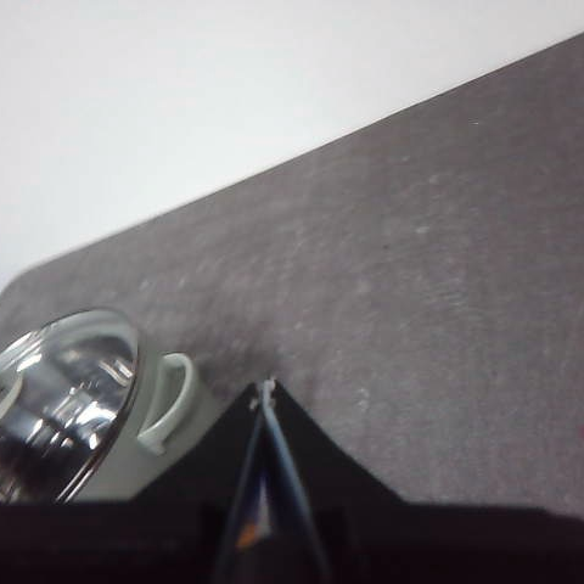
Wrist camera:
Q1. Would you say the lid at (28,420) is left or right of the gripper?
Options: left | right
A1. left

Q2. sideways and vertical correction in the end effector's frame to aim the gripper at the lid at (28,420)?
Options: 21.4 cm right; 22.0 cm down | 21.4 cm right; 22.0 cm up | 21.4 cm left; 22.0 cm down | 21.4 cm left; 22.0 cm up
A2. 21.4 cm left; 22.0 cm down

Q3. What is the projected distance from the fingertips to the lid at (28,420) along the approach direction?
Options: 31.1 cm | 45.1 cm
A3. 31.1 cm

